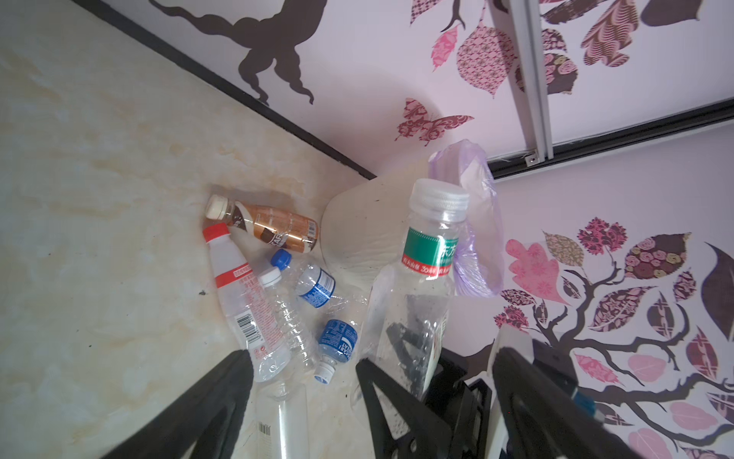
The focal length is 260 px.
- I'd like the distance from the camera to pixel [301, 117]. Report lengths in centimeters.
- roughly 54.4 centimeters
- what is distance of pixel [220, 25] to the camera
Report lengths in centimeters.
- roughly 36.7 centimeters
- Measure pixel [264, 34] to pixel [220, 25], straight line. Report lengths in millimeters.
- roughly 59 millimeters
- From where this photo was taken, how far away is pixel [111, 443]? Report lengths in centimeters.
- roughly 25.3 centimeters
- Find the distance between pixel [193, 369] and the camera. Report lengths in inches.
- roughly 12.5 inches
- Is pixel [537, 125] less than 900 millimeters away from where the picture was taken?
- yes
